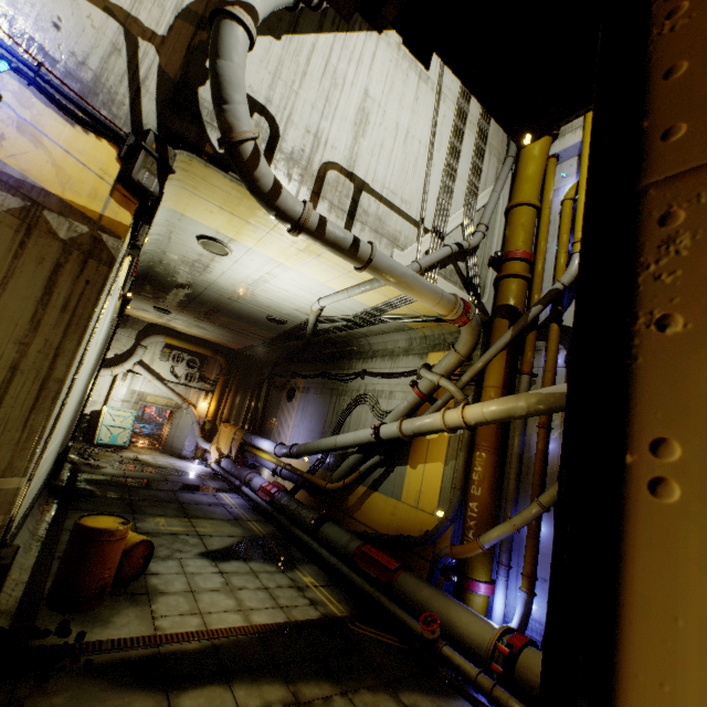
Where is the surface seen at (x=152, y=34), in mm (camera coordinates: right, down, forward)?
(-2863, -4550, 5047)

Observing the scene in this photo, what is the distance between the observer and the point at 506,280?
30.5 ft

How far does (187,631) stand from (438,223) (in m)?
9.29

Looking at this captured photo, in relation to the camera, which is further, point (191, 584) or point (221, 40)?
point (191, 584)

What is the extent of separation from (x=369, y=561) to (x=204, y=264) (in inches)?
358

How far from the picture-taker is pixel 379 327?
39.6 ft

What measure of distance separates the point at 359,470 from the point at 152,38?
410 inches

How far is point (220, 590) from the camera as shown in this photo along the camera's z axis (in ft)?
22.6

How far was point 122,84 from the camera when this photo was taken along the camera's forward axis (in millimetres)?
4754

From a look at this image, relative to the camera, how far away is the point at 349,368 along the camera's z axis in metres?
14.5

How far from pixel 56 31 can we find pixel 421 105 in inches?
286

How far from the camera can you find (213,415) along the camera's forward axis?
22000 mm

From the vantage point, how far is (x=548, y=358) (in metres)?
8.02

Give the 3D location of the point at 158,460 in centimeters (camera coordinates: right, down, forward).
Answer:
(-1016, 556, 1842)

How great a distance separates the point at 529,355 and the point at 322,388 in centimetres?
941

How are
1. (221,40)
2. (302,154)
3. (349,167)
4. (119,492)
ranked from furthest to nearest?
(119,492) > (349,167) > (302,154) > (221,40)

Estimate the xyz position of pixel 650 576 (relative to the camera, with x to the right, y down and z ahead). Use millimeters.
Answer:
(420, 315, 500)

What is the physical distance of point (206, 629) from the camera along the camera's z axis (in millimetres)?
5621

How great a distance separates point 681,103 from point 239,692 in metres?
6.50

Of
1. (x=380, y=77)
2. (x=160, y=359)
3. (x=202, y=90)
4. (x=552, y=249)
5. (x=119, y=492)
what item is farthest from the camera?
(x=160, y=359)

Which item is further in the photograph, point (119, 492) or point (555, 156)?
point (119, 492)

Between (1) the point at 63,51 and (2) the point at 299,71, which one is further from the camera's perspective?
(2) the point at 299,71

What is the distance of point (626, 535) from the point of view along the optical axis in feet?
1.75
